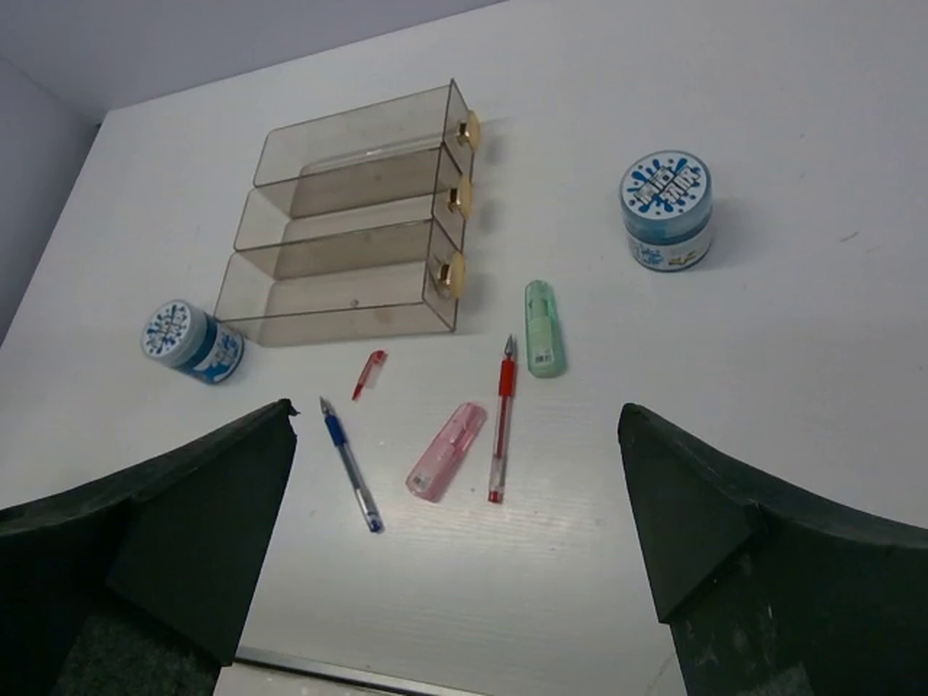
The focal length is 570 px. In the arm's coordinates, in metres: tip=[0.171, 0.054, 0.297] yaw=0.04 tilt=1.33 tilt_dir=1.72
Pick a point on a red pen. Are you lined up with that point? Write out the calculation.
Red pen: pixel (508, 370)
Spot straight below the gripper: (625, 536)
Offset right in the picture ≈ -0.080 m
Offset up in the picture ≈ 0.130 m
Picture right, in the arm's axes = (cos(yaw), sin(yaw)) = (cos(0.04), sin(0.04)) = (0.999, 0.040)
Picture up, in the arm's axes = (-sin(yaw), cos(yaw)) = (-0.040, 0.999)
Move = offset right × picture right + offset up × picture up = -0.080 × (0.999, 0.040) + 0.130 × (-0.040, 0.999) = (-0.085, 0.127) m
Target = tip + move = (0.171, 0.054) + (-0.085, 0.127) = (0.086, 0.181) m
Length of the move = √((-0.085)² + 0.127²) = 0.153 m
Lined up (within 0.02 m)? 0.153 ≥ 0.02, so no
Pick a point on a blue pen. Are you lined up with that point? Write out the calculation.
Blue pen: pixel (369, 508)
Spot straight below the gripper: (625, 536)
Offset right in the picture ≈ -0.202 m
Offset up in the picture ≈ 0.027 m
Picture right, in the arm's axes = (cos(yaw), sin(yaw)) = (cos(0.04), sin(0.04)) = (0.999, 0.040)
Picture up, in the arm's axes = (-sin(yaw), cos(yaw)) = (-0.040, 0.999)
Move = offset right × picture right + offset up × picture up = -0.202 × (0.999, 0.040) + 0.027 × (-0.040, 0.999) = (-0.203, 0.019) m
Target = tip + move = (0.171, 0.054) + (-0.203, 0.019) = (-0.032, 0.073) m
Length of the move = √((-0.203)² + 0.019²) = 0.204 m
Lined up (within 0.02 m)? 0.204 ≥ 0.02, so no
